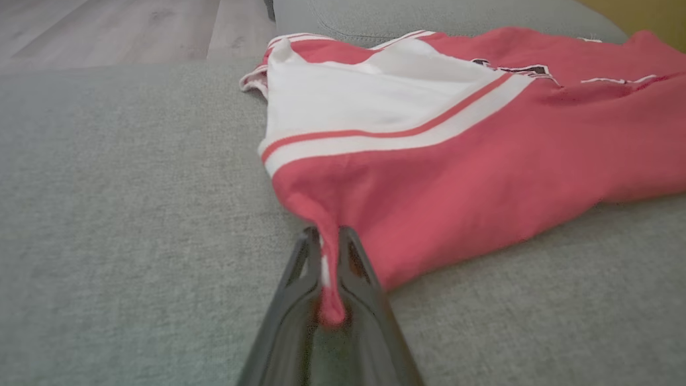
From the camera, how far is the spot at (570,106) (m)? 0.169 m.
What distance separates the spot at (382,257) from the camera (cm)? 10.2 cm.
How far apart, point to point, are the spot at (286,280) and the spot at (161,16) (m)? 1.854 m.
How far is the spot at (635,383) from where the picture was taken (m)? 0.085 m.
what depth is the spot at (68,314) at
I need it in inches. 3.4 in.
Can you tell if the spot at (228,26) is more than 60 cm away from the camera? Yep.
